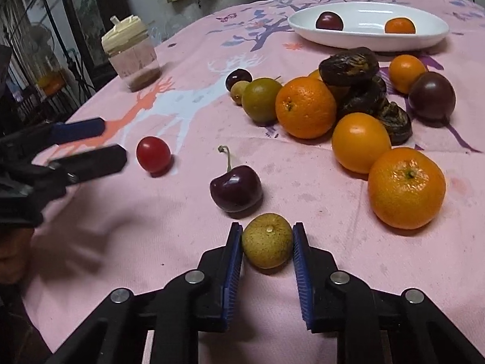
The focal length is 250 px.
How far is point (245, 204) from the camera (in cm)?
14.1
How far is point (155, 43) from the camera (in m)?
1.182
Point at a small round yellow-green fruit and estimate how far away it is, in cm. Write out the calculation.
Location: (267, 245)
Edges: (260, 214), (275, 268)
Span in pixels = sqrt((275 - 260)**2 + (268 - 214)**2) = 56 px
Physical span ~ 2.6 cm
Distance from the camera = focal length * physical span / span in pixels = 250 * 2.6 / 56 = 11.6 cm
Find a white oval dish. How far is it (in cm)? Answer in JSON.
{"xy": [429, 40], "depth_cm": 22.5}
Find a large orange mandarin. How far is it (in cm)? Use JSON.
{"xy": [406, 188], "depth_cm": 10.4}
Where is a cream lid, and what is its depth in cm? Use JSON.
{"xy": [125, 33], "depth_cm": 30.4}
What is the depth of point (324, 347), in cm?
7.8
